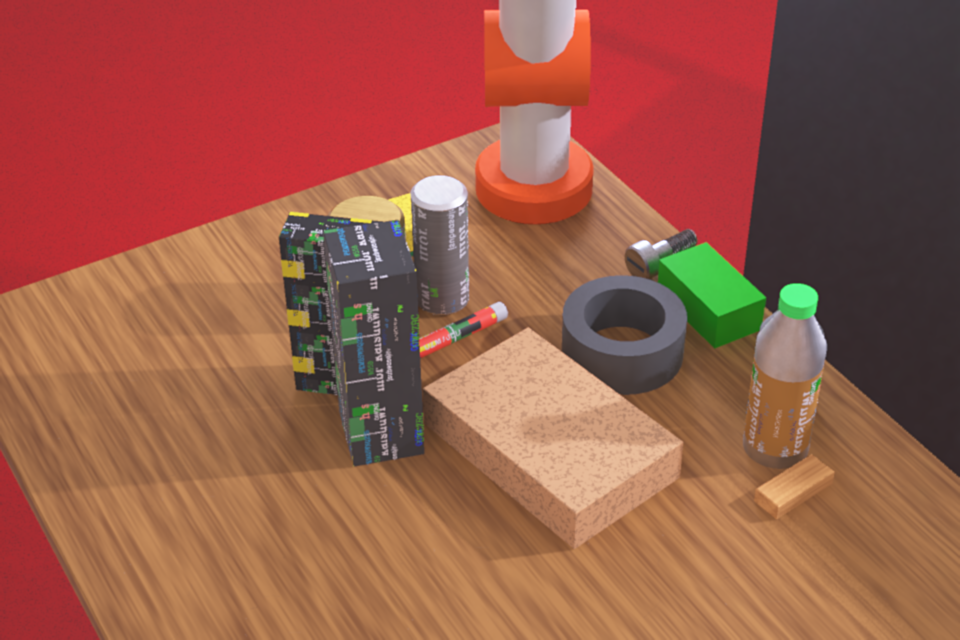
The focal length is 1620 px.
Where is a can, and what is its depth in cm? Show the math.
Location: (440, 244)
Edges: (438, 176), (441, 314)
Apparent size = √((441 - 438)² + (314 - 176)²) = 138 px
Real size ≈ 13.8 cm
Distance = focal length × real size / apparent size = 1620 × 13.8 / 138 = 162.0 cm
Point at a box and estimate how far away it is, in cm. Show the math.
Location: (375, 340)
Edges: (333, 346), (418, 339)
Apparent size = √((418 - 333)² + (346 - 339)²) = 85 px
Real size ≈ 7.5 cm
Distance = focal length × real size / apparent size = 1620 × 7.5 / 85 = 142.9 cm
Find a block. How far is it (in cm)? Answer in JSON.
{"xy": [794, 486], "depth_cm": 137.5}
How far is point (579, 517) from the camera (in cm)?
132.3
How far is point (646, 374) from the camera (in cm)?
147.4
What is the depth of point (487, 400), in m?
1.42
